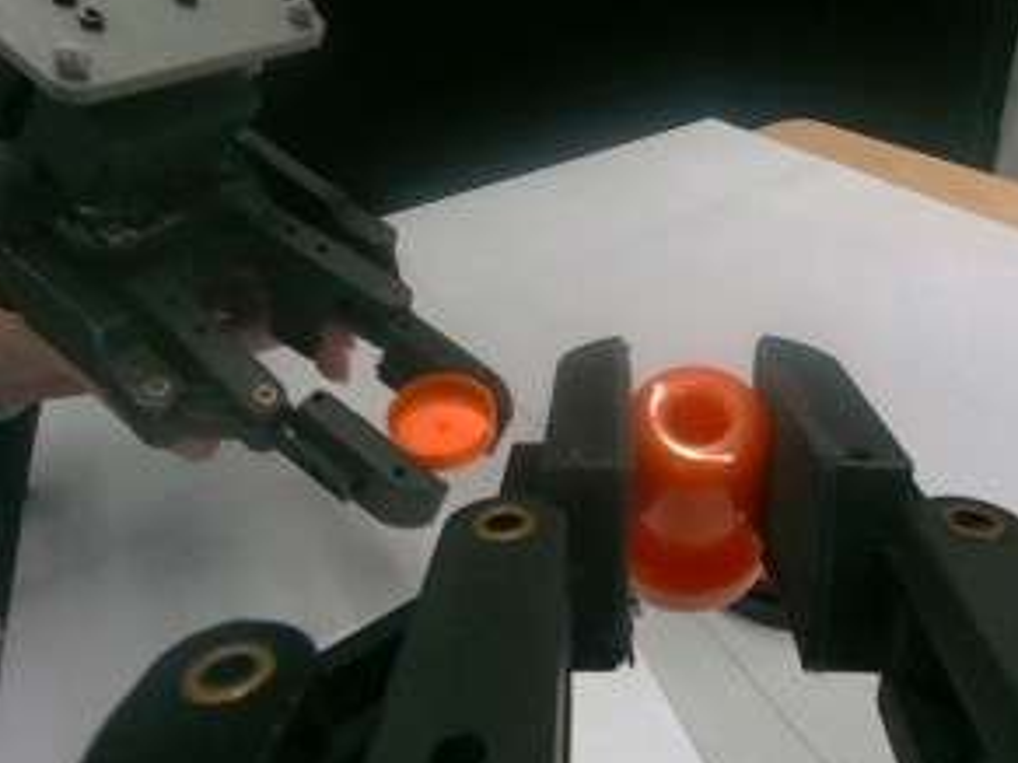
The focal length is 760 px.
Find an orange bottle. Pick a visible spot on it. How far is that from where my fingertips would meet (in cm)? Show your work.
Where the fingertips would meet: at (684, 404), depth ≈ 11.2 cm
Orange bottle: at (701, 425), depth ≈ 9.7 cm
Ahead = object depth - fingertip depth = 9.7 - 11.2 = -1.5 cm
Right of the fingertips ≈ 0.1 cm
Down from the fingertips ≈ 0.2 cm
Straight-line distance = sqrt(ahead^2 + right^2 + down^2) = sqrt((-1.5)^2 + 0.1^2 + 0.2^2) = 1.5 cm
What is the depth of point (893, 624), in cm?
7.4
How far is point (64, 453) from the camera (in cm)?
34.0
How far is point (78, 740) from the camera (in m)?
0.22
